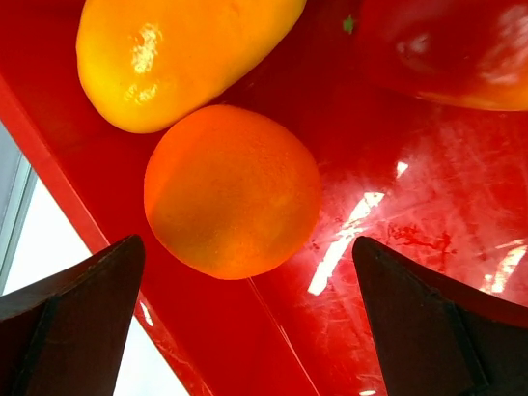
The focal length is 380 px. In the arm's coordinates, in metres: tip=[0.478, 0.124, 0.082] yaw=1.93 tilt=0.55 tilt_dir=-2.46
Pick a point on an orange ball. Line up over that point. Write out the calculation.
Orange ball: at (232, 184)
Going straight down, the gripper lands at: (251, 247)
Gap right in the image ≈ -0.006 m
Gap up in the image ≈ 0.028 m
Image right, in the arm's axes = (cos(yaw), sin(yaw)) = (cos(1.93), sin(1.93)) = (-0.352, 0.936)
Image up, in the arm's axes = (-sin(yaw), cos(yaw)) = (-0.936, -0.352)
Move = gap right * image right + gap up * image up = -0.006 * (-0.352, 0.936) + 0.028 * (-0.936, -0.352) = (-0.024, -0.015) m
New position = tip + move = (0.478, 0.124) + (-0.024, -0.015) = (0.454, 0.109) m
Distance to move = sqrt((-0.024)^2 + (-0.015)^2) = 0.028 m
Lined up before moving (within 0.02 m)? 0.028 >= 0.02, so no
